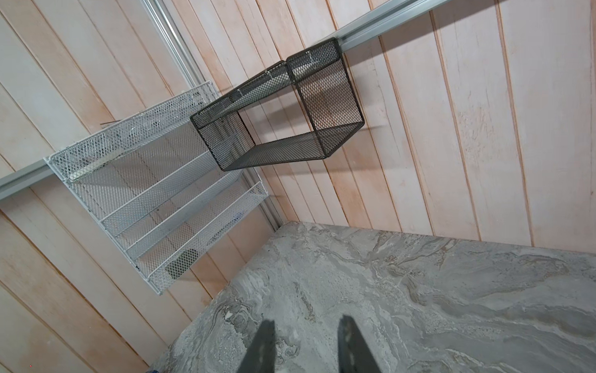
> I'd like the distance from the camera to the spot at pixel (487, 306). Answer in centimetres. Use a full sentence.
The camera is separated from the spot at pixel (487, 306) by 36 cm.
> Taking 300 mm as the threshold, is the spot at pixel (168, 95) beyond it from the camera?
Yes.
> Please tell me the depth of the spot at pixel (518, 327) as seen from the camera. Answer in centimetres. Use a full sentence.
The spot at pixel (518, 327) is at a depth of 33 cm.
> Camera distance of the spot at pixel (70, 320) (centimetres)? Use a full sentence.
From where the picture was taken, the spot at pixel (70, 320) is about 57 cm away.
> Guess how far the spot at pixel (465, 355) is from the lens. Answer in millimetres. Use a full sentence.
The estimated depth of the spot at pixel (465, 355) from the camera is 332 mm.
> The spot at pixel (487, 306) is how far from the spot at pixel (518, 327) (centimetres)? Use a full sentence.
A straight line from the spot at pixel (518, 327) to the spot at pixel (487, 306) would be 4 cm long.
